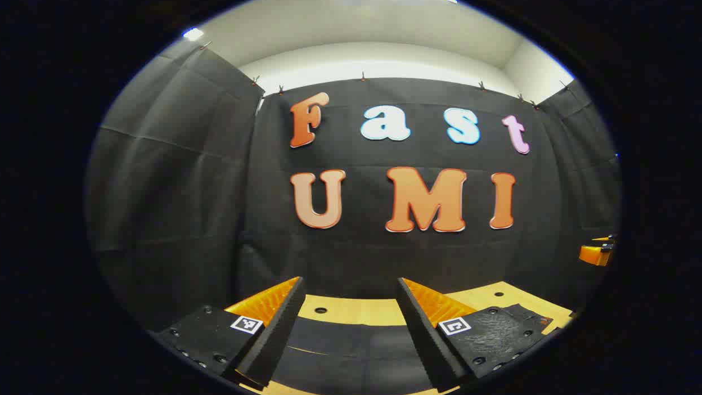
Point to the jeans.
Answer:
(521, 314)

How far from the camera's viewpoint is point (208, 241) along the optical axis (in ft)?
2.137

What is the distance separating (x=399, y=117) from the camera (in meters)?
0.812

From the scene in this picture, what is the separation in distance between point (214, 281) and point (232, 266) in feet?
0.494

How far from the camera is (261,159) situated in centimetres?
96.5

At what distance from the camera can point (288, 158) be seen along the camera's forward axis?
0.959 m

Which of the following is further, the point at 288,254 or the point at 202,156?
the point at 288,254

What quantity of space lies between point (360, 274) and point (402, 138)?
78.8cm

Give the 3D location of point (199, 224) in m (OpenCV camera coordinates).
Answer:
(-0.716, 0.135, 0.622)

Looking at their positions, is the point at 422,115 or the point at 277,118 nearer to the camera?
the point at 422,115

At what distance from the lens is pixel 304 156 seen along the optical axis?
934 mm

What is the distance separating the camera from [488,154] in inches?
27.21

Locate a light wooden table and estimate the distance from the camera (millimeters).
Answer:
[352,309], 678 millimeters

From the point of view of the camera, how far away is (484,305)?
44.1 cm

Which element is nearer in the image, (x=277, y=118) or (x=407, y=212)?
(x=407, y=212)

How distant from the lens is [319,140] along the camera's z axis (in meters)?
0.915

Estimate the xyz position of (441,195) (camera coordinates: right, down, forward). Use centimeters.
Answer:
(41.5, -1.3, 75.0)

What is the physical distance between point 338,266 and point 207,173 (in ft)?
2.874

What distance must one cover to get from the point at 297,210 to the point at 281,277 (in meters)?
0.480
